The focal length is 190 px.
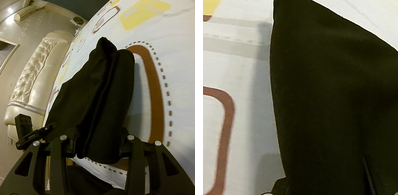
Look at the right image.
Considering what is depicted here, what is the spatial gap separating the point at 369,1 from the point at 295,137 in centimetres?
36.5

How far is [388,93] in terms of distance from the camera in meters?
0.154

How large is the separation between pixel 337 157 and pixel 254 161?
7.1 centimetres

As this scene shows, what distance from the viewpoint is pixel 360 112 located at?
0.134 metres

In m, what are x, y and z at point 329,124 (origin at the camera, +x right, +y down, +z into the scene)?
(0.017, 0.016, 0.110)

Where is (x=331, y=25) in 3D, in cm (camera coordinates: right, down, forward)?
(2.5, -6.6, 16.3)

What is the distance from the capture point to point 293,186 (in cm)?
9.0

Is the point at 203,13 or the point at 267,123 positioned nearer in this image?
the point at 267,123

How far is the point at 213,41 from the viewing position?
18.2cm

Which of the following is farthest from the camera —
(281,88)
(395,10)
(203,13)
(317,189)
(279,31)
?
(395,10)

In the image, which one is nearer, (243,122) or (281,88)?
(281,88)

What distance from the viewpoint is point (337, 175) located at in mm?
93

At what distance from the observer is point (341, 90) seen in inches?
5.06

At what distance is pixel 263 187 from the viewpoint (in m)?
0.131

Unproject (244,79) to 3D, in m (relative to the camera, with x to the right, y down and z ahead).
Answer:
(-0.052, -0.017, 0.173)

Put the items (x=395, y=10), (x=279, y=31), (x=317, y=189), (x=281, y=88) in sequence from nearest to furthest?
(x=317, y=189), (x=281, y=88), (x=279, y=31), (x=395, y=10)

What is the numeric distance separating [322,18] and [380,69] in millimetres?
70

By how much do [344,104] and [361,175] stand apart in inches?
1.88

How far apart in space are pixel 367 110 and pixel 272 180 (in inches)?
3.59

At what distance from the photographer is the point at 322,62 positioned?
13.4 centimetres

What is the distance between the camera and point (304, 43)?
139 mm

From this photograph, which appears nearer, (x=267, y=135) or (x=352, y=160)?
(x=352, y=160)

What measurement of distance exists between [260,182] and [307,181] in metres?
0.058
